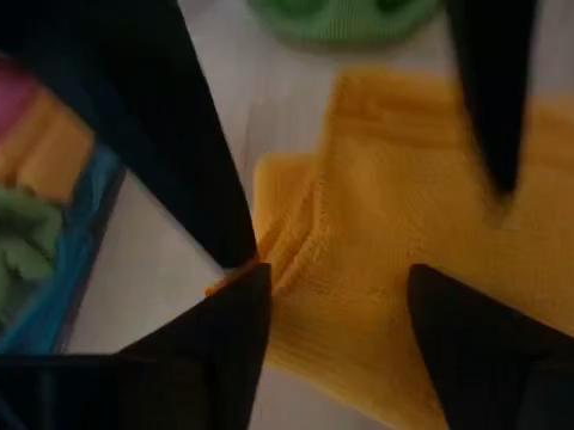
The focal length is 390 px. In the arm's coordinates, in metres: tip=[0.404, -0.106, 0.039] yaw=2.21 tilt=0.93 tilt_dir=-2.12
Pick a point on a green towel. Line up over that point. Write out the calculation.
Green towel: pixel (318, 22)
Where the gripper would land: (367, 299)
Gap right in the image ≈ -0.016 m
Gap up in the image ≈ 0.151 m
Image right, in the arm's axes = (cos(yaw), sin(yaw)) = (cos(2.21), sin(2.21)) = (-0.597, 0.803)
Image up, in the arm's axes = (-sin(yaw), cos(yaw)) = (-0.803, -0.597)
Move = gap right × image right + gap up × image up = -0.016 × (-0.597, 0.803) + 0.151 × (-0.803, -0.597) = (-0.112, -0.103) m
Goal = tip + move = (0.404, -0.106) + (-0.112, -0.103) = (0.292, -0.209) m
Distance to move = √((-0.112)² + (-0.103)²) = 0.152 m
Lined up already (within 0.02 m)? 0.152 ≥ 0.02, so no
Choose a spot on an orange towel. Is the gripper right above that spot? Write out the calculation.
Orange towel: pixel (37, 159)
Where the gripper would land: (367, 299)
Gap right in the image ≈ -0.177 m
Gap up in the image ≈ 0.095 m
Image right, in the arm's axes = (cos(yaw), sin(yaw)) = (cos(2.21), sin(2.21)) = (-0.597, 0.803)
Image up, in the arm's axes = (-sin(yaw), cos(yaw)) = (-0.803, -0.597)
Move = gap right × image right + gap up × image up = -0.177 × (-0.597, 0.803) + 0.095 × (-0.803, -0.597) = (0.029, -0.199) m
Goal = tip + move = (0.404, -0.106) + (0.029, -0.199) = (0.433, -0.305) m
Distance to move = √(0.029² + (-0.199)²) = 0.201 m
Lined up (within 0.02 m)? 0.201 ≥ 0.02, so no
